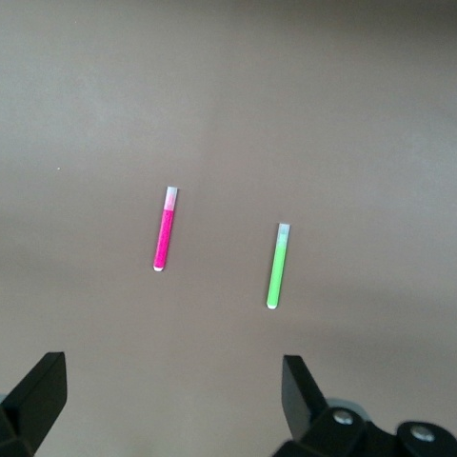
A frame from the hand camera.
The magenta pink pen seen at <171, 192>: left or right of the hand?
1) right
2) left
2)

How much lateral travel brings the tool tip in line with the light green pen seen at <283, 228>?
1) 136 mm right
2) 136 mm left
1)

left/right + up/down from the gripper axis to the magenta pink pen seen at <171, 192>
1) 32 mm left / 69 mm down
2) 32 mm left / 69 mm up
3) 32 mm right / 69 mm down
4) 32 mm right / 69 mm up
2)

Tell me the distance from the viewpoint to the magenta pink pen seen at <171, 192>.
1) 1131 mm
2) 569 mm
2)

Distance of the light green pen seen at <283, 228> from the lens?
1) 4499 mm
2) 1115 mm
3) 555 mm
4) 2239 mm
3)

